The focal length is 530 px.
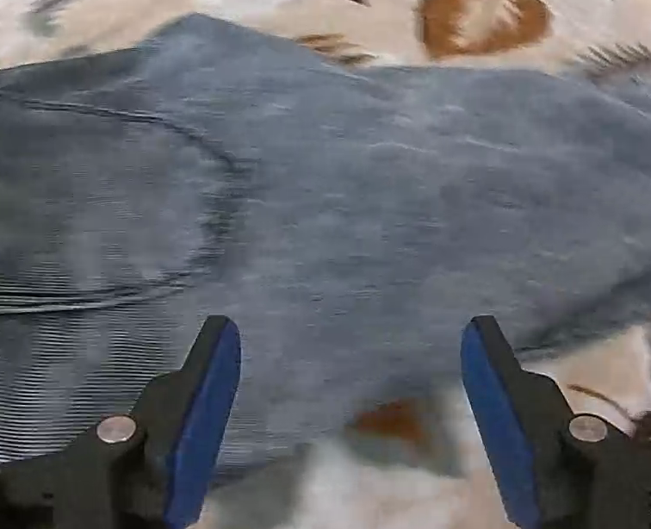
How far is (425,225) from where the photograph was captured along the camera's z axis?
0.23 meters

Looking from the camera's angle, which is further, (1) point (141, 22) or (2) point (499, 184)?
(1) point (141, 22)

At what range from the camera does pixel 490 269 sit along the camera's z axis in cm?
22.4

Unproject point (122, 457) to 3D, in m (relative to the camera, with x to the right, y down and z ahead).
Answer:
(-0.031, 0.031, 0.074)

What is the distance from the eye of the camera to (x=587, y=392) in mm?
227

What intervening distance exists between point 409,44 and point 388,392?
0.26 metres

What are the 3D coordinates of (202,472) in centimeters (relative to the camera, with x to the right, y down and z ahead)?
(-2.1, 3.6, 8.4)

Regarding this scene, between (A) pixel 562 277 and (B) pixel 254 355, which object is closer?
(B) pixel 254 355

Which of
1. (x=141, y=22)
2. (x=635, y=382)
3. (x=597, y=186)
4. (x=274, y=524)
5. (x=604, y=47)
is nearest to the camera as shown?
(x=274, y=524)

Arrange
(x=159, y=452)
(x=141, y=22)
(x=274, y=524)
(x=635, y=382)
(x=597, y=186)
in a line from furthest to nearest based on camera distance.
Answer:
(x=141, y=22)
(x=597, y=186)
(x=635, y=382)
(x=274, y=524)
(x=159, y=452)

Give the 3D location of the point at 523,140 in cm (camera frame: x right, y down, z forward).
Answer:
(10.6, -6.5, 26.2)

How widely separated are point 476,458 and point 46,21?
0.37 m

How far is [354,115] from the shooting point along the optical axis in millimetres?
249

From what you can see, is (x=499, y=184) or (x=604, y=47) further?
(x=604, y=47)

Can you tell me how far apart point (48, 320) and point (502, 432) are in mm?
151

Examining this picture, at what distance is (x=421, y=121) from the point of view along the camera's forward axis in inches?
10.12

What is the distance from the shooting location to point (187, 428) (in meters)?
0.08

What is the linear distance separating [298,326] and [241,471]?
0.201 feet

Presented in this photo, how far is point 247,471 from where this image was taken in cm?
19.0

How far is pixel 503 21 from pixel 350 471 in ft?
1.22

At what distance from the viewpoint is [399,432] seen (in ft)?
0.68

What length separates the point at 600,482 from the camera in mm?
64
